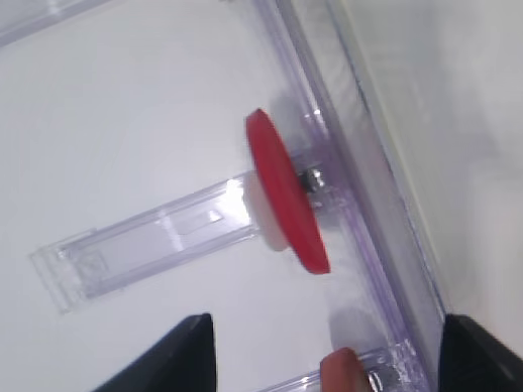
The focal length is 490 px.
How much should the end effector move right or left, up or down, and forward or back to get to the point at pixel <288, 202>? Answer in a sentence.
The TCP reaches the point at pixel <288, 202> after a tool-frame translation of 0.014 m to the left, 0.007 m up and 0.078 m forward.
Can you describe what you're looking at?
I see a thin red piece held upright in a clear plastic holder on a white surface, with a reddish-brown piece partly visible below it and my dark gripper fingers at the bottom corners.
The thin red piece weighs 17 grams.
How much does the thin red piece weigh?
17 grams
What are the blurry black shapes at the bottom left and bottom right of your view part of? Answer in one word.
Gripper
